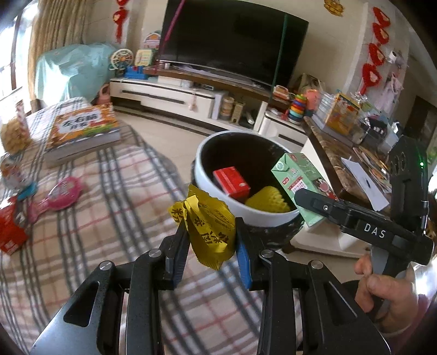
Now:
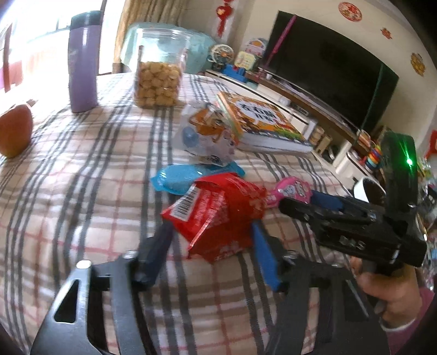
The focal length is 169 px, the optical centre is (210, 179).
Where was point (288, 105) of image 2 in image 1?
[191, 86]
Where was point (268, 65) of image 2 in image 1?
[165, 54]
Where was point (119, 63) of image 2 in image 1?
[35, 99]
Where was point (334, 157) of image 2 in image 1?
[253, 121]
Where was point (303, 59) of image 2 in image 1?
[198, 37]
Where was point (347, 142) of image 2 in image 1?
[262, 103]
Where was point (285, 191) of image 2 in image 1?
[50, 195]
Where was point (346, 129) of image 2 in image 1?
[258, 89]
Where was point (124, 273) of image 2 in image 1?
on the gripper
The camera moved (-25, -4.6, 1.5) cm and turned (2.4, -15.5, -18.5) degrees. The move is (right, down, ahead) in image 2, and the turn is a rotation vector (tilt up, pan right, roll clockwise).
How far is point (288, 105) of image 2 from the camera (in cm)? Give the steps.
Match in image 1: (191, 86)
Lens distortion: too large to triangulate
Estimated depth: about 123.5 cm
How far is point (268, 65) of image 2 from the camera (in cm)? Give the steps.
Match in image 1: (165, 54)
Lens distortion: too large to triangulate
Estimated depth: about 125.9 cm
